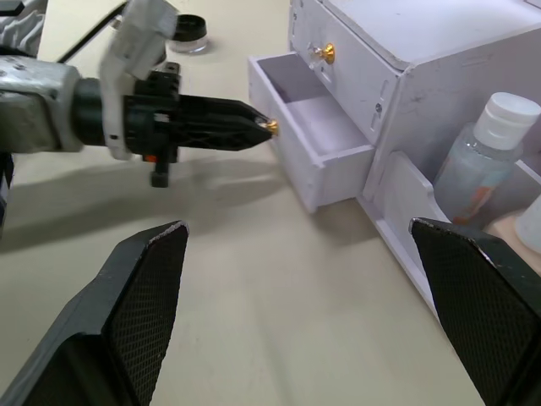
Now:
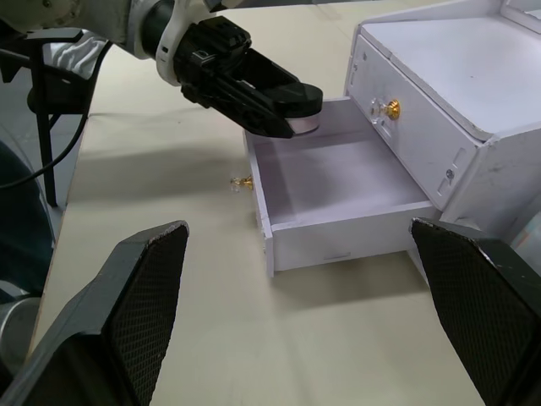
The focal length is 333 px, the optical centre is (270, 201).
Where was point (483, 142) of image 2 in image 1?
[402, 71]
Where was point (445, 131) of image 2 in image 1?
[371, 66]
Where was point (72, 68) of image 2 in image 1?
[17, 45]
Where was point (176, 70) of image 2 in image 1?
moved
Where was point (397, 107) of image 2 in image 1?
[332, 51]
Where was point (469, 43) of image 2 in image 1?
out of view
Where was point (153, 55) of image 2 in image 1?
moved
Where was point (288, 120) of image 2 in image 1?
moved
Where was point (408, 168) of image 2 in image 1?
[346, 110]
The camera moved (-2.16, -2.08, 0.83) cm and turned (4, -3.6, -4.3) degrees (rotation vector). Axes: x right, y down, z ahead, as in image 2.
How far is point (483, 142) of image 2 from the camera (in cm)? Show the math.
Match in image 1: (402, 71)
Lens distortion: small
Without the rotation = (402, 71) rotated by (-4, 3.6, 4.3) degrees = (432, 105)
Parallax in x = 432 - 483 = -51 px
Pixels from centre = 432 - 270 = 162 px
Depth = (focal length * move right - pixels from centre * move ahead) / parallax = (333 * (-2.16) - 162 * 0.83) / (-51) = (-719.28 - 134.46) / (-51) = -853.74 / (-51) = 16.7 cm
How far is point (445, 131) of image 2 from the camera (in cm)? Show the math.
Match in image 1: (371, 66)
Lens distortion: small
Without the rotation = (371, 66) rotated by (-4, 3.6, 4.3) degrees = (401, 98)
Parallax in x = 401 - 445 = -44 px
Pixels from centre = 401 - 270 = 131 px
Depth = (focal length * move right - pixels from centre * move ahead) / parallax = (333 * (-2.16) - 131 * 0.83) / (-44) = (-719.28 - 108.73) / (-44) = -828.01 / (-44) = 18.8 cm
